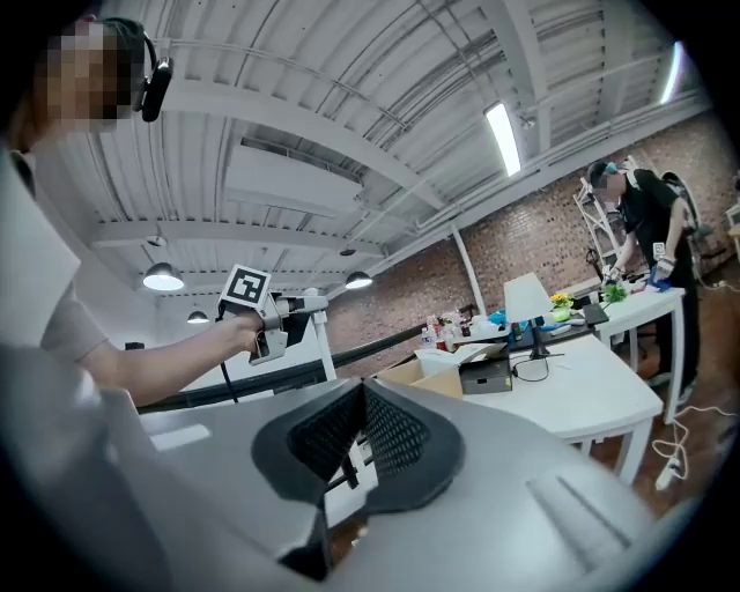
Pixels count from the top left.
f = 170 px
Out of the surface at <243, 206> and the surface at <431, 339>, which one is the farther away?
The surface at <243, 206> is further.
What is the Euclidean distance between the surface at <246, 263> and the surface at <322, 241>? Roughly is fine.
Approximately 191 cm.
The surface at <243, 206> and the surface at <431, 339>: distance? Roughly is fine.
About 281 cm, straight-line.
